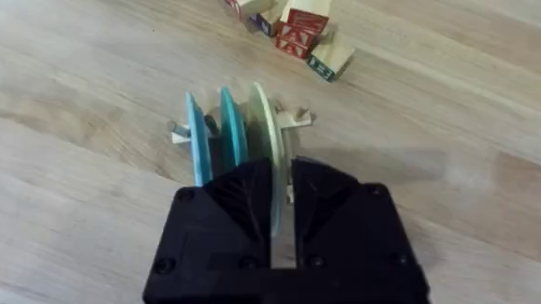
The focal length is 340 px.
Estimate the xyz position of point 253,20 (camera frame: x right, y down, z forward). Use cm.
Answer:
(-1.6, -12.6, 32.2)

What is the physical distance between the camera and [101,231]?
31.3 cm

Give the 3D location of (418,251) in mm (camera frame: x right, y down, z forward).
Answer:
(141, 95, 325)

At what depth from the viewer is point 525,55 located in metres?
0.341

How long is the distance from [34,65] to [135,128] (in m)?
0.110

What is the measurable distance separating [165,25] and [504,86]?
0.343 m

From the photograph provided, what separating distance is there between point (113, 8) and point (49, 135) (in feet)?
0.433

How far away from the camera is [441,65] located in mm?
336

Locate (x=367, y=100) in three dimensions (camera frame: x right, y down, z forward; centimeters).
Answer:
(9.5, -5.0, 33.1)

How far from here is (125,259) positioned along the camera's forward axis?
0.313 m

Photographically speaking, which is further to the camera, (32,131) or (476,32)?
(476,32)

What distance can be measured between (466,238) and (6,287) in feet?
1.379

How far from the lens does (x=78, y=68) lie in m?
0.320

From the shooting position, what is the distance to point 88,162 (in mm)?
317

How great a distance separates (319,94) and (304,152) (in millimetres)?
59

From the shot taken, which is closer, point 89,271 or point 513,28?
point 89,271

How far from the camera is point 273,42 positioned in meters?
0.330

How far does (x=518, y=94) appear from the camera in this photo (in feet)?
1.110

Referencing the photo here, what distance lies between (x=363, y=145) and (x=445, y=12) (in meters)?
0.162

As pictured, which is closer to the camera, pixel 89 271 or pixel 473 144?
pixel 89 271

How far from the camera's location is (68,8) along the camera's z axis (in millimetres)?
323
